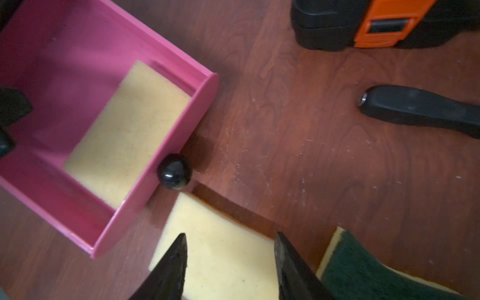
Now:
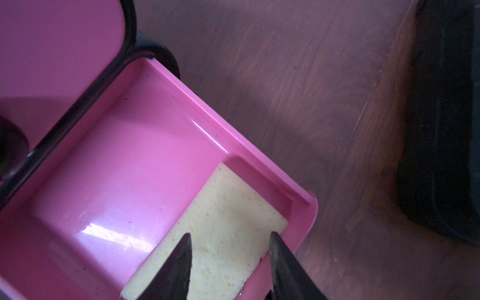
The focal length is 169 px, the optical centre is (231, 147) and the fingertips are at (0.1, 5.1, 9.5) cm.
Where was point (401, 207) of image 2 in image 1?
[300, 44]
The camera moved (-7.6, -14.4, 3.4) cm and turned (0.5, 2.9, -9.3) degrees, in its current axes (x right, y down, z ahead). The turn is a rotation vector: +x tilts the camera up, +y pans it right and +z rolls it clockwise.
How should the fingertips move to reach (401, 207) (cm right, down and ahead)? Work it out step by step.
Match in image 1: (300, 44)
Lens distortion: small, but non-square pixels can throw off triangulation
Depth by eye ≈ 15.2 cm
Right of the camera ≈ 15.4 cm
Down from the camera ≈ 5.1 cm
Offset = (right, down, depth) - fingertips = (15.4, 5.1, 15.2) - (0.1, 5.1, 9.5) = (15.3, 0.0, 5.7) cm
Between the fingers? no
